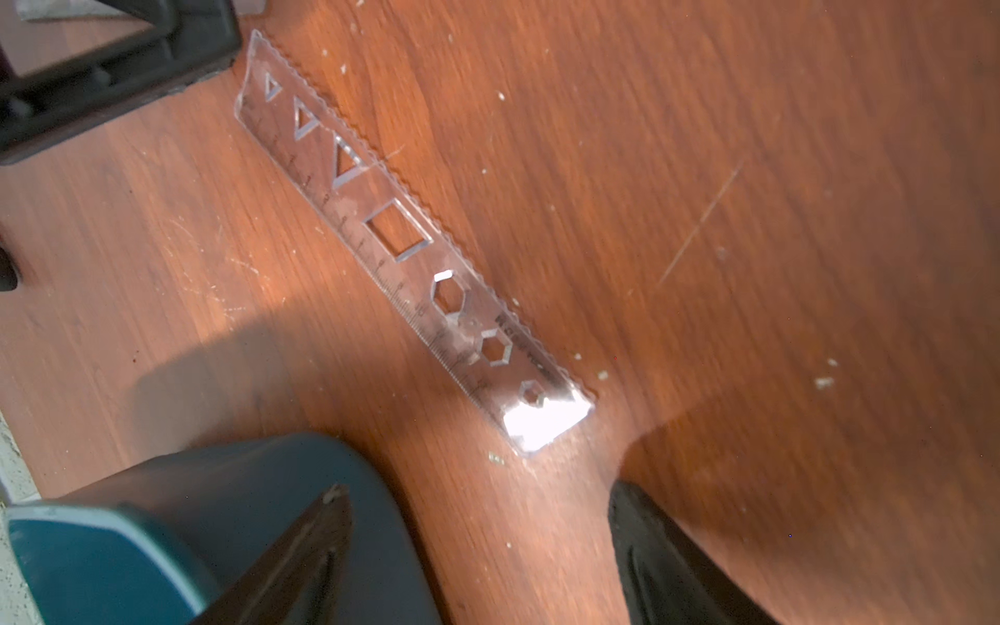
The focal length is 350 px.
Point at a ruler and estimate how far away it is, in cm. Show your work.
Position in the image: (512, 378)
Edge pixels: (246, 77), (562, 432)
Span in the image = sqrt((562 - 246)^2 + (432 - 77)^2) = 475 px
Actual span: about 16.0 cm
Depth = focal length * actual span / span in the image = 350 * 16.0 / 475 = 11.8 cm
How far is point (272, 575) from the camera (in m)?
0.066
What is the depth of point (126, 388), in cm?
22.9
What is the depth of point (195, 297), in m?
0.173
